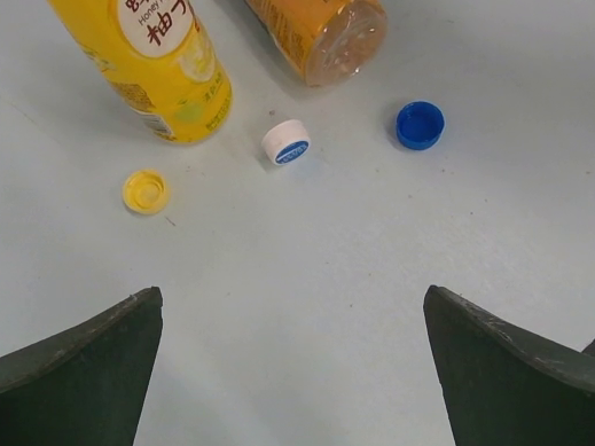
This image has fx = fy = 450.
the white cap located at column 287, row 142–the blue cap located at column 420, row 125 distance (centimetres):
9
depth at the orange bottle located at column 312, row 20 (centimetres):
27
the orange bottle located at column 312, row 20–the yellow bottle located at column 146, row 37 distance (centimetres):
10
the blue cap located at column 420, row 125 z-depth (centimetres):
30
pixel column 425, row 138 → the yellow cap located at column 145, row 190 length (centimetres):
20
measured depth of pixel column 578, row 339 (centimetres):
25
